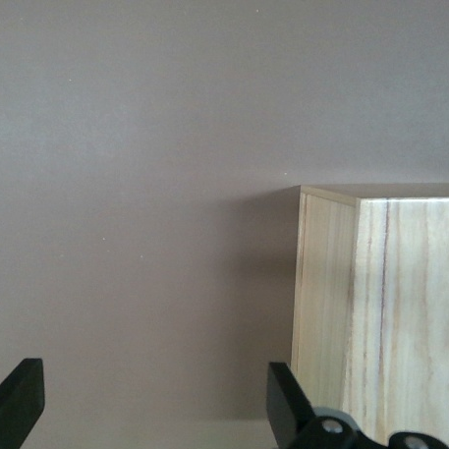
[INFO] gripper lateral delta to the wooden box seen at (391, 331): 237 millimeters to the right
[INFO] the wooden box seen at (391, 331) ahead of fingertips along the tool axis: 238 millimeters
